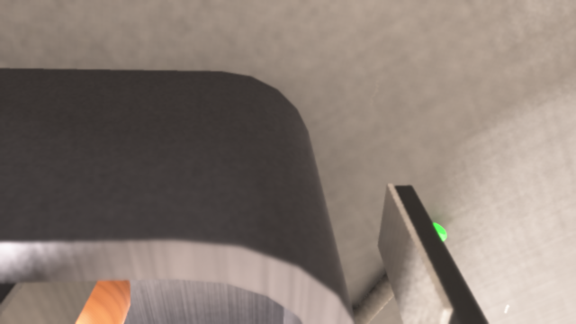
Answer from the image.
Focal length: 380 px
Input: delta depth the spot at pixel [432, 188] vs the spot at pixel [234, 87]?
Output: 3.7 centimetres
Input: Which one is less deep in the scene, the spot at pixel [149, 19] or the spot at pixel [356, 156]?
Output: the spot at pixel [149, 19]
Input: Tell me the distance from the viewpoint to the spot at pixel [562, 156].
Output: 13.4 centimetres
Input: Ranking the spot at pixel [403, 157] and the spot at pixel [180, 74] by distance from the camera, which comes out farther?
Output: the spot at pixel [403, 157]
